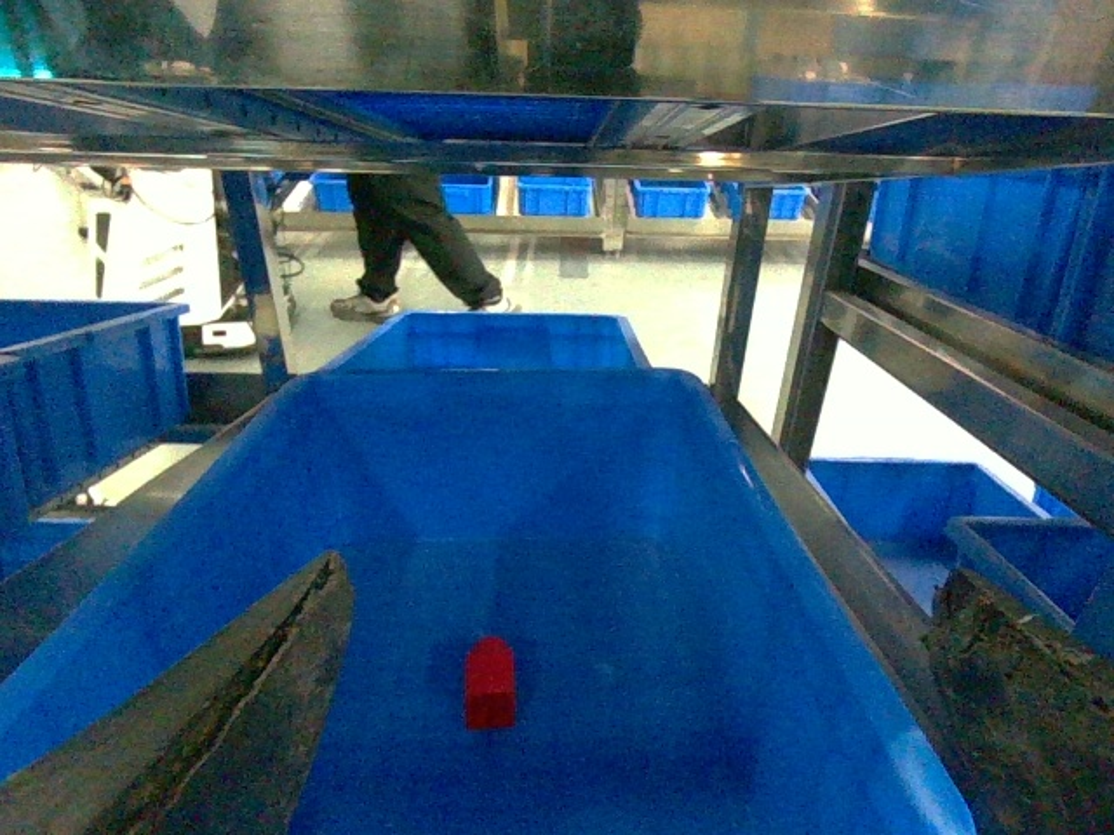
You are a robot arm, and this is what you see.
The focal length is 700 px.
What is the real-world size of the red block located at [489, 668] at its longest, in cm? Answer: 5.7
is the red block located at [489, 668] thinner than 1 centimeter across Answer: no
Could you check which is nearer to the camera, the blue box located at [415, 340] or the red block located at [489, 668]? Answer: red block
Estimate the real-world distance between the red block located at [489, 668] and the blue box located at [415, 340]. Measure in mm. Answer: 668
